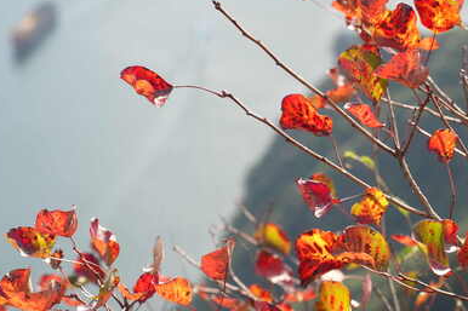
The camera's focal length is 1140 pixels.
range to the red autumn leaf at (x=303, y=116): 40 inches
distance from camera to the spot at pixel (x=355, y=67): 40 inches
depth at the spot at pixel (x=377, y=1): 40 inches
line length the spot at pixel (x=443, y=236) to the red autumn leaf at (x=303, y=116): 6 inches
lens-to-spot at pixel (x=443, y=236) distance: 39 inches
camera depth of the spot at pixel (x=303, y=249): 39 inches
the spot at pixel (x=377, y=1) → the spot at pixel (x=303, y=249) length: 9 inches
